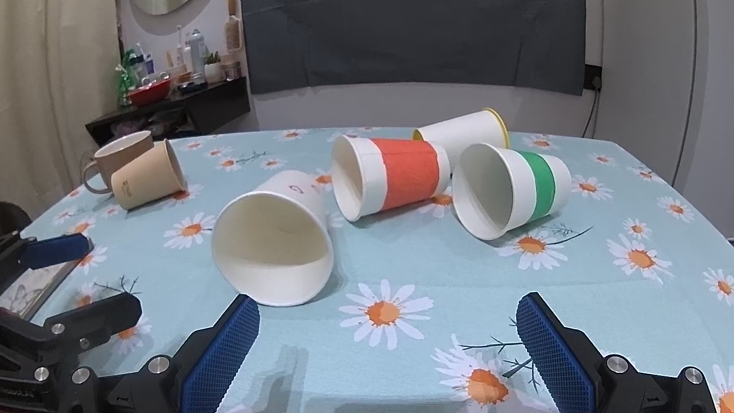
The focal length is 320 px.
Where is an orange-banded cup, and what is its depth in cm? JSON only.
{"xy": [377, 176], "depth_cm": 24.1}
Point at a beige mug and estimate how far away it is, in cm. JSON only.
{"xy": [127, 147], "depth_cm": 32.4}
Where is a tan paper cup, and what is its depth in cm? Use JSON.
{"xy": [153, 176], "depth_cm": 30.1}
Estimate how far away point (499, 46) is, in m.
0.862
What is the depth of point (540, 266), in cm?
21.3
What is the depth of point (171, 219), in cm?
28.7
